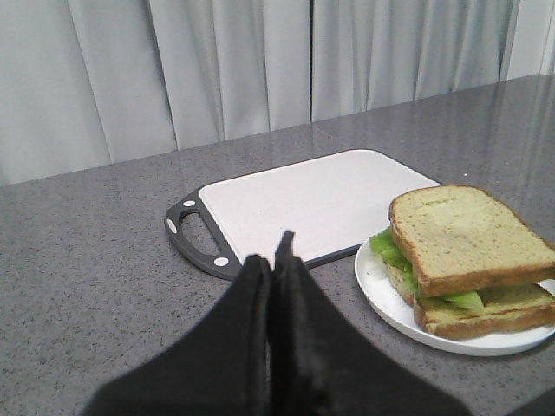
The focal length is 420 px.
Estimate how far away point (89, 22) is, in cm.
63.9
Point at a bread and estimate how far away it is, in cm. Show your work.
Pixel: (465, 242)
Edge pixels: (398, 246), (529, 228)
Size in pixels = √((529 - 398)² + (246 - 228)²) = 132 px
Physical size ≈ 11.0 cm
Distance from the camera = focal length × physical size / size in pixels = 420 × 11.0 / 132 = 35.0 cm
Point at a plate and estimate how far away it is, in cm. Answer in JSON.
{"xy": [382, 296], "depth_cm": 39.4}
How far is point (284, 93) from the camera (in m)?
0.828
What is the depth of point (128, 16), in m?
0.659
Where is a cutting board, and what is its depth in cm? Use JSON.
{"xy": [332, 198], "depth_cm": 56.4}
